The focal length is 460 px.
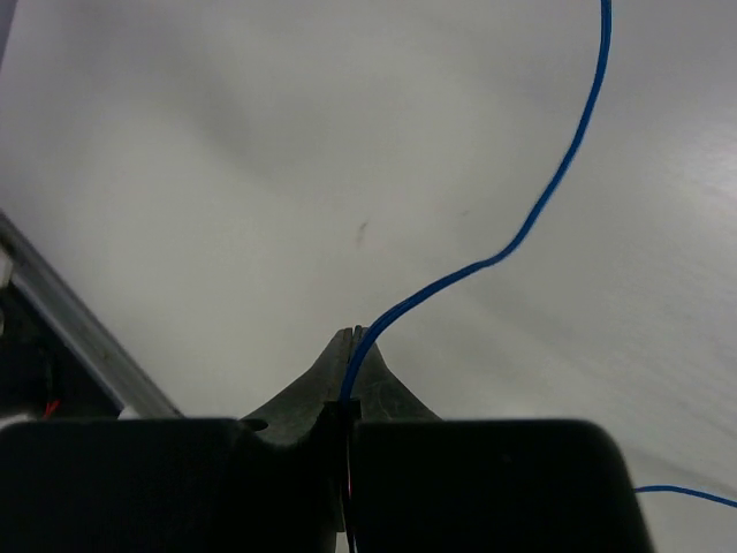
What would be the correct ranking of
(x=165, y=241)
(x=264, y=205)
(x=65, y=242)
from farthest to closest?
(x=65, y=242) > (x=165, y=241) > (x=264, y=205)

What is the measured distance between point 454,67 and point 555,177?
76mm

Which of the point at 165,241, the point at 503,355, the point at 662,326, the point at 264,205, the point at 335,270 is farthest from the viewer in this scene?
the point at 165,241

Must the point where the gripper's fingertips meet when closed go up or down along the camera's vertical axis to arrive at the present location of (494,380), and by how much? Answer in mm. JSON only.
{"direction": "down", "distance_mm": 30}

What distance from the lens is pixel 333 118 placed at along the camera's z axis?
0.854 ft

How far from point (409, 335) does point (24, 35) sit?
0.46 meters

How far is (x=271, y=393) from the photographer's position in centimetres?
28.9

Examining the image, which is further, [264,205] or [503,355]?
[264,205]

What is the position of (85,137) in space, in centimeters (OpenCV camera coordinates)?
(-23.9, -11.9, 37.7)

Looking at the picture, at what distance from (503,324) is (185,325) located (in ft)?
0.74

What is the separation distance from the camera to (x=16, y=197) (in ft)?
1.43

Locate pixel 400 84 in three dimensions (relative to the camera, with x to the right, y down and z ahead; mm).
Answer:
(15, -103, 240)

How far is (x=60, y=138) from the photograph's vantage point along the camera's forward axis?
0.40 m

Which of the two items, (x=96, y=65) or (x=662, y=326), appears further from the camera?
(x=96, y=65)

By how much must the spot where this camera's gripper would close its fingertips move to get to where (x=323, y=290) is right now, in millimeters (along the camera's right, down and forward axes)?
(-23, -13, 119)

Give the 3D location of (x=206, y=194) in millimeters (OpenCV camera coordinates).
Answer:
(-113, -59, 311)

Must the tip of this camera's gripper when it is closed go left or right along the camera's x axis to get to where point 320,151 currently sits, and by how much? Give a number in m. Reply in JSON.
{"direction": "left", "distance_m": 0.024}

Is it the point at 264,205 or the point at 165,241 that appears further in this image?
the point at 165,241

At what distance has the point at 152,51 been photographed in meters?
0.33

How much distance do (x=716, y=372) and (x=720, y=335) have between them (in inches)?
0.58

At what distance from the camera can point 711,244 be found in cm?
17.7

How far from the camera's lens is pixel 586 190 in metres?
0.20

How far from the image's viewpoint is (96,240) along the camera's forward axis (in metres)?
0.38

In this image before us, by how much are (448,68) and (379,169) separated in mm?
61

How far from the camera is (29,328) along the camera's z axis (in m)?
0.41

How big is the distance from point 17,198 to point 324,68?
361 mm

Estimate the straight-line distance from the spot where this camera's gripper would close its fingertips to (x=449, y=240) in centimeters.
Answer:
10.0
